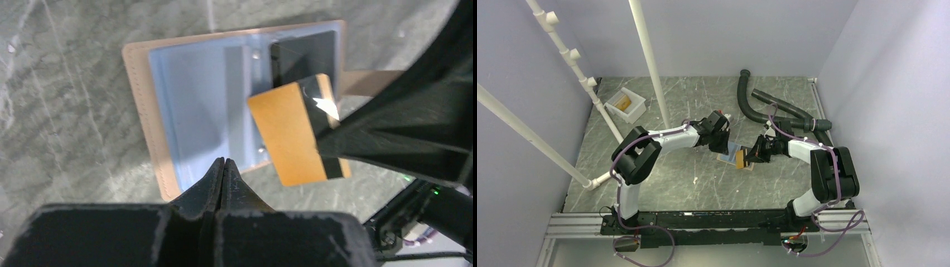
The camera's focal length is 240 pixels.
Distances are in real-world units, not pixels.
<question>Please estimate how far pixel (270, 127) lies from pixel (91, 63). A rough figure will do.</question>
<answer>115 millimetres</answer>
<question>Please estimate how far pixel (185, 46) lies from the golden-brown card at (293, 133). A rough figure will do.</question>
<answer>91 millimetres</answer>
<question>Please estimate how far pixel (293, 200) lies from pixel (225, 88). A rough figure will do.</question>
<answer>135 millimetres</answer>
